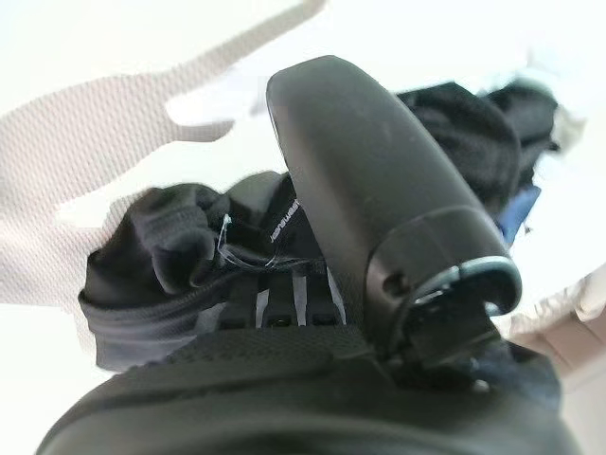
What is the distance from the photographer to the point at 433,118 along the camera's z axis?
14.4cm

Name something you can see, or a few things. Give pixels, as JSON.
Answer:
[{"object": "dark garment", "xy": [161, 256]}]
